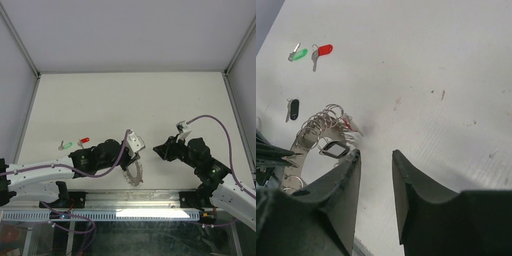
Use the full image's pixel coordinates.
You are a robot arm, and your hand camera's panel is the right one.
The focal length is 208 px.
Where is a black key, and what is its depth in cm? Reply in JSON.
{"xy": [294, 109], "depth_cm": 44.8}
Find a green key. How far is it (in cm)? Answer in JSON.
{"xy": [299, 54], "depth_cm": 49.8}
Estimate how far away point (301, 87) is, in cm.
46.1
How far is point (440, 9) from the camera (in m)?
0.32
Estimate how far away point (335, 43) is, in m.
0.44
